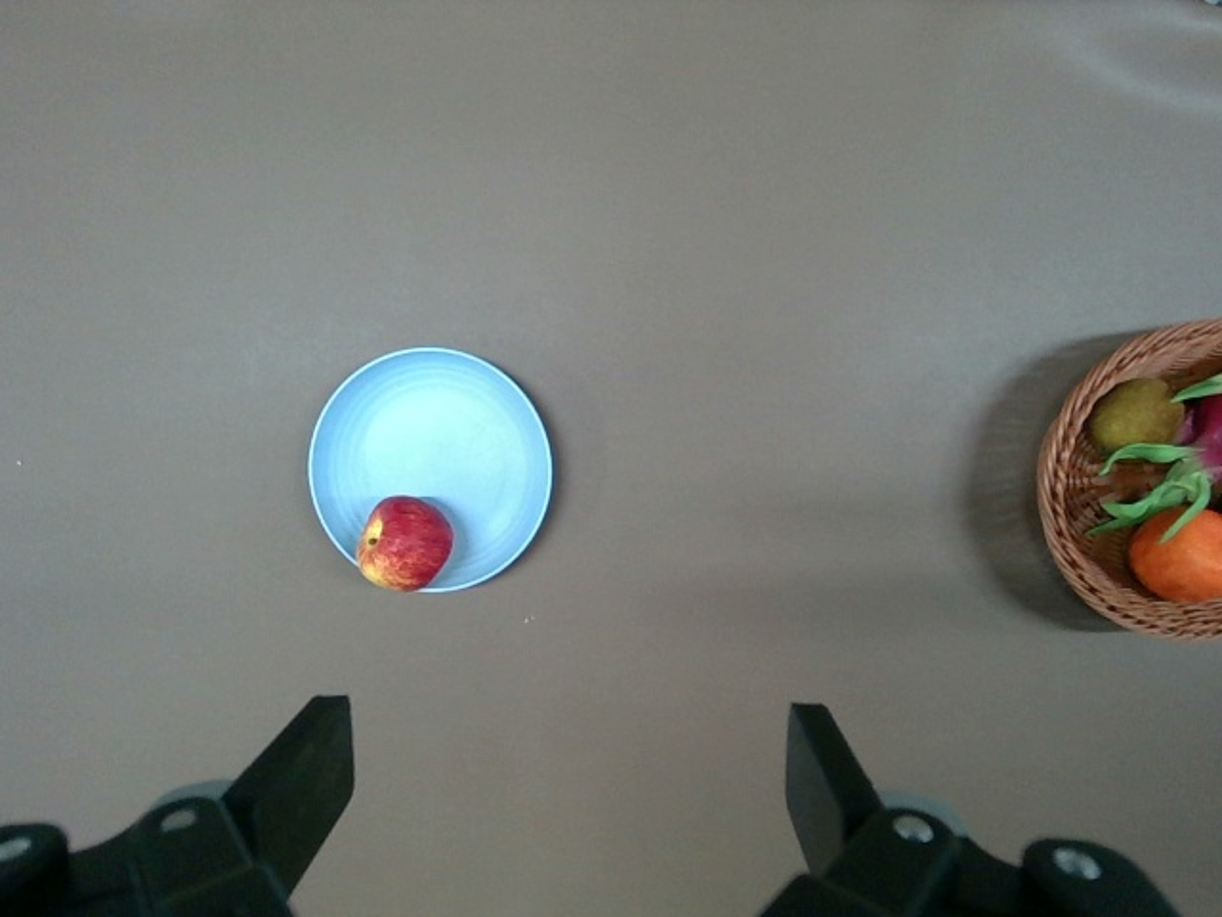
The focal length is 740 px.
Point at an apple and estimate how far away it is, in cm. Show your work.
Location: (405, 545)
Opposite edges: (383, 587), (425, 504)
Apparent size = √((425 − 383)² + (587 − 504)²) = 93 px
True size ≈ 7.2 cm
Depth = focal length × true size ÷ apparent size = 740 × 7.2 ÷ 93 = 57.3 cm
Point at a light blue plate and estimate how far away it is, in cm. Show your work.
Location: (426, 421)
Opposite edges: (320, 420), (545, 514)
Apparent size = √((545 − 320)² + (514 − 420)²) = 244 px
True size ≈ 20.1 cm
Depth = focal length × true size ÷ apparent size = 740 × 20.1 ÷ 244 = 61.0 cm
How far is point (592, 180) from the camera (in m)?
0.606
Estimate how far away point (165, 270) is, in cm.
61.5
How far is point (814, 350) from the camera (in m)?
0.614
